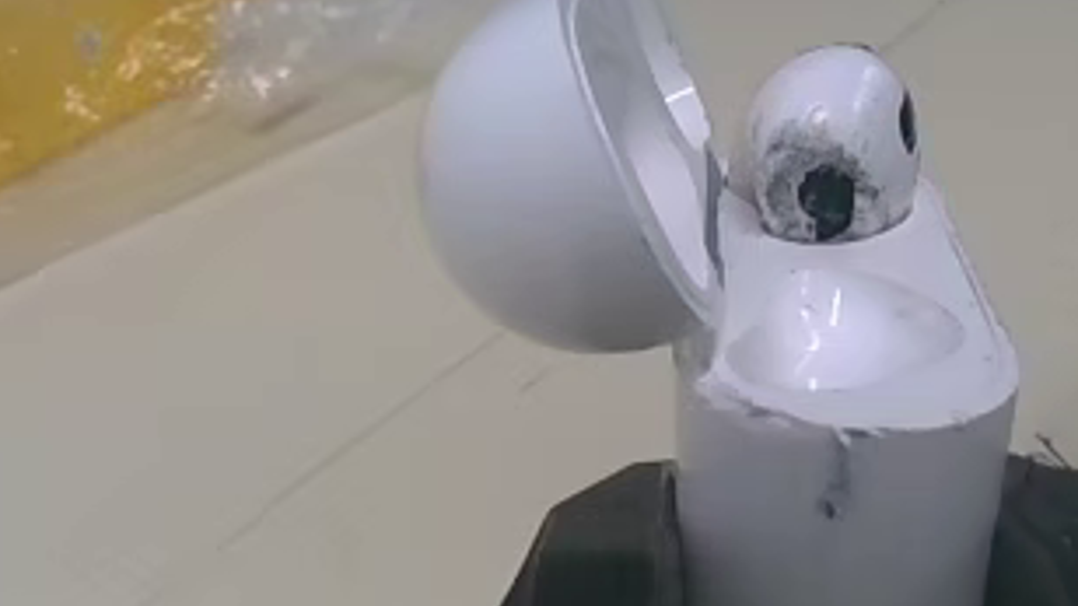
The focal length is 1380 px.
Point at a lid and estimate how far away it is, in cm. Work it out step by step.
Pixel: (565, 134)
Edge pixels: (495, 10), (647, 349)
Size in pixels = √((647 - 495)² + (349 - 10)²) = 372 px
Physical size ≈ 2.1 cm
Depth = focal length × physical size / size in pixels = 1380 × 2.1 / 372 = 7.8 cm
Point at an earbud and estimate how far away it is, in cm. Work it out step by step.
Pixel: (831, 145)
Edge pixels: (827, 47), (827, 239)
Size in pixels = 239 - 47 = 192 px
Physical size ≈ 1.2 cm
Depth = focal length × physical size / size in pixels = 1380 × 1.2 / 192 = 8.6 cm
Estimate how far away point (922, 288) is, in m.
0.080
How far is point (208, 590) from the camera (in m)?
0.286
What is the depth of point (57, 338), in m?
0.385
